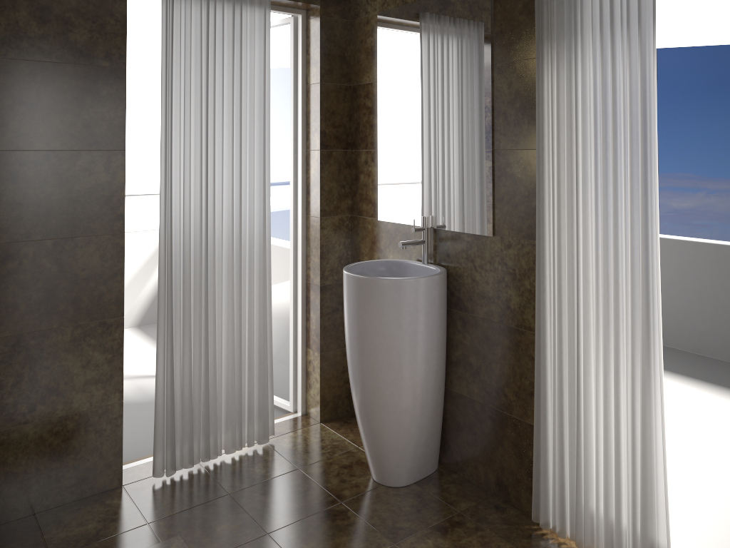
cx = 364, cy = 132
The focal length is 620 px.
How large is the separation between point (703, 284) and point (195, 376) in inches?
139

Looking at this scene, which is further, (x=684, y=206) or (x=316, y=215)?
(x=684, y=206)

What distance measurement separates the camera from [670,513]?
8.08 feet

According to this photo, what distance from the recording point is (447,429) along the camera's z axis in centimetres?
277

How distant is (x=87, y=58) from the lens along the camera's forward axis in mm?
2580

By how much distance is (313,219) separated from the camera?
10.9ft

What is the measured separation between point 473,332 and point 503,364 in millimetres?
190

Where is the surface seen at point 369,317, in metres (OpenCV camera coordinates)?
(0.02, 0.76, 2.54)

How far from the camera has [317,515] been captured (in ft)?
7.90

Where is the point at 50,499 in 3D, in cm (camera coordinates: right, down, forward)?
(-125, 146, 246)

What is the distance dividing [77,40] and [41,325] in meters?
1.16

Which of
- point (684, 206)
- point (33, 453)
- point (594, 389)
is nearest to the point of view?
point (594, 389)

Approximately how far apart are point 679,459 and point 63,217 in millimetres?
2976

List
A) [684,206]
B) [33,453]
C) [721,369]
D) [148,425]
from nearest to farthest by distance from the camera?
[33,453], [148,425], [721,369], [684,206]

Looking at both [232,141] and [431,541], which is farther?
[232,141]

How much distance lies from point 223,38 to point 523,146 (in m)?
1.47

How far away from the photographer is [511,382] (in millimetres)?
2484

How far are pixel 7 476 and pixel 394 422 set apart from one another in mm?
1511

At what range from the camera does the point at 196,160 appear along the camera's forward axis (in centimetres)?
280

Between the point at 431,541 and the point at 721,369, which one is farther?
the point at 721,369

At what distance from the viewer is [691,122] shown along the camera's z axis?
1491 centimetres

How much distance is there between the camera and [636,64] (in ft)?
6.80

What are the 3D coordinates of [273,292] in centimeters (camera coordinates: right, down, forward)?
(-52, 92, 352)
